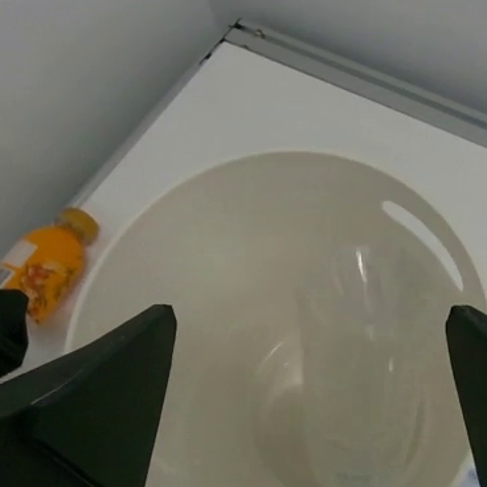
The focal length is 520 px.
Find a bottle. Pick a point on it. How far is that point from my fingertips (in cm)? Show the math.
Where the fingertips would meet: pixel (309, 317), depth ≈ 14.9 cm
Bottle: pixel (46, 261), depth ≈ 47.7 cm
Ahead = object depth - fingertip depth = 47.7 - 14.9 = 32.8 cm
Right of the fingertips ≈ -24.9 cm
Down from the fingertips ≈ -0.4 cm
Distance = √(ahead² + right² + down²) = √(32.8² + (-24.9)² + (-0.4)²) = 41.2 cm
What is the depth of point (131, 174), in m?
0.578
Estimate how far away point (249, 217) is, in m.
0.294
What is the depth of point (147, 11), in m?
0.663
